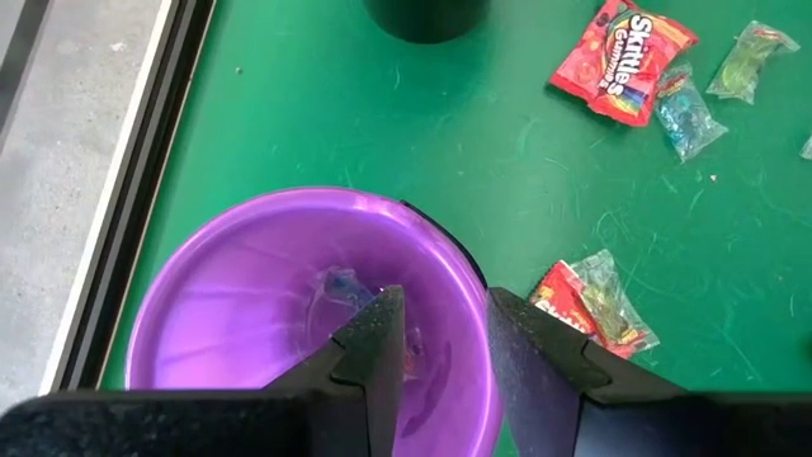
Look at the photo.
Suppose the red pack at (632,42) gets packed so it sits right over the purple cup at (226,329). In the photo, does the red pack at (632,42) move right or left?
Answer:
left
A curtain is lowered over the photo from its top edge. Which of the purple cup at (226,329) or the red pack at (632,42) gets covered first?
Answer:
the red pack
To keep a tool well away from the purple cup at (226,329), on which side of the black cup at (424,20) should it wait, right or left in the image?
Answer:
right
If you stood in front of the camera, facing it, which way, right or left, would you turn your head to look straight at the red pack at (632,42)?
Answer:
left
